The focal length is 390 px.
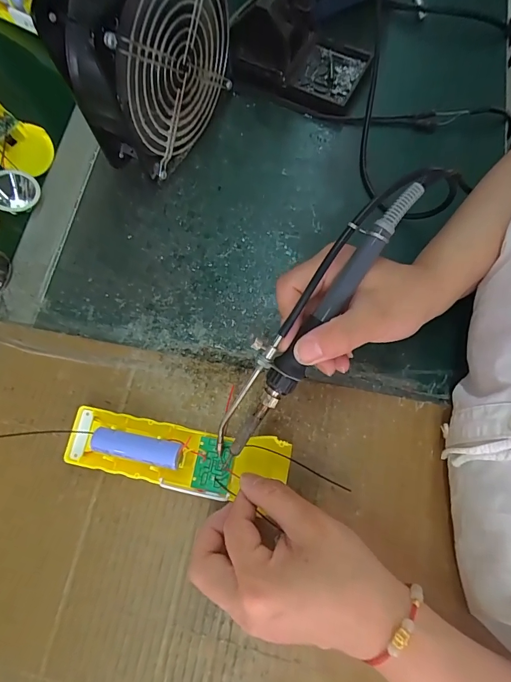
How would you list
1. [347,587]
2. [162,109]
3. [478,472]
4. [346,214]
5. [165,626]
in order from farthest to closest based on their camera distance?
[346,214] → [162,109] → [165,626] → [478,472] → [347,587]

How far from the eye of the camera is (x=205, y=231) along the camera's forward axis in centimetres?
34.7

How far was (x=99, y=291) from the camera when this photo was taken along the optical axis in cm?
33.1

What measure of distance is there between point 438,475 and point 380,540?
2.49 inches

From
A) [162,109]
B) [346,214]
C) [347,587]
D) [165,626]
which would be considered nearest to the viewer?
[347,587]

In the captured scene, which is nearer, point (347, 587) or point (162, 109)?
point (347, 587)

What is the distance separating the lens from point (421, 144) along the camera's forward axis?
0.39 m

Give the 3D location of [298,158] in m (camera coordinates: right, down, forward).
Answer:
(0.040, -0.173, 0.365)

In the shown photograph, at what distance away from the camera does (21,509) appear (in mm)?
280

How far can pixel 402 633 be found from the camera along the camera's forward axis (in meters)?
0.19

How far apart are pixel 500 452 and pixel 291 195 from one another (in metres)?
0.27

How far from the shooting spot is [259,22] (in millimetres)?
316

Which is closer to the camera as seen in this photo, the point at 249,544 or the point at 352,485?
the point at 249,544

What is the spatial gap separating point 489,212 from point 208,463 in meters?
0.26

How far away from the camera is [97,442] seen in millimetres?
269

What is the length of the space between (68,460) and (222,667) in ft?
0.56

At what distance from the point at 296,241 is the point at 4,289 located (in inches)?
10.04

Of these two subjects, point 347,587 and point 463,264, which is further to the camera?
point 463,264

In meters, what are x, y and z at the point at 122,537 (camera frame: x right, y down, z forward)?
(-0.096, 0.141, 0.276)

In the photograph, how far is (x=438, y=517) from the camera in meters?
0.28

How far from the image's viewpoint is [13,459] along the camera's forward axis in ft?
0.94

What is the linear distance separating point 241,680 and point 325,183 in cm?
39.1

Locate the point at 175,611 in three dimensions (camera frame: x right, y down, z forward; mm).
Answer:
(-54, 184, 262)
